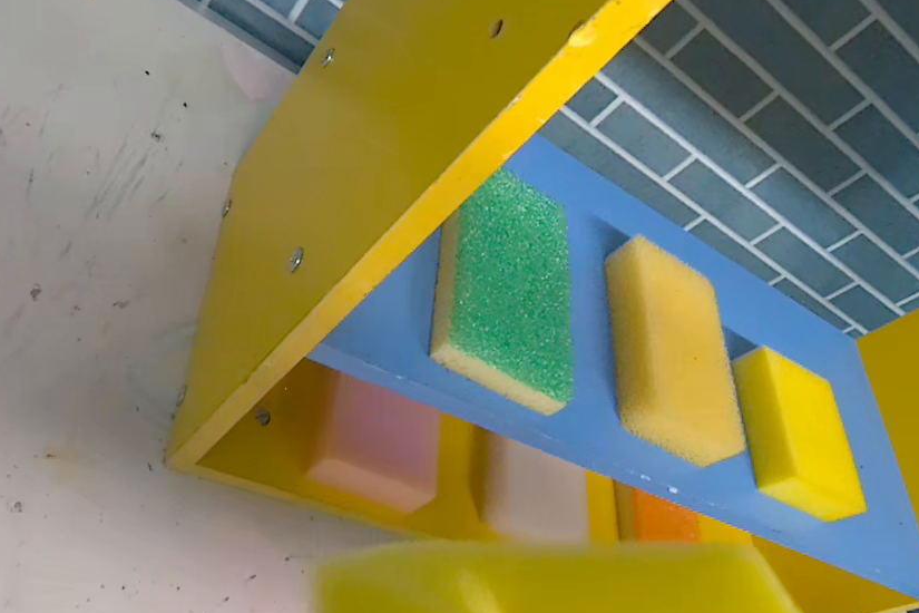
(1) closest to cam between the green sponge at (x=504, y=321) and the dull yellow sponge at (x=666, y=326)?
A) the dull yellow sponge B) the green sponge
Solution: B
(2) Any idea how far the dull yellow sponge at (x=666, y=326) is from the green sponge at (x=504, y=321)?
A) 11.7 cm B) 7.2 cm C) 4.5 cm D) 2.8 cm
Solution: A
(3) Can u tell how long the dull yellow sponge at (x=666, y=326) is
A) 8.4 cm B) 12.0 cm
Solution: B
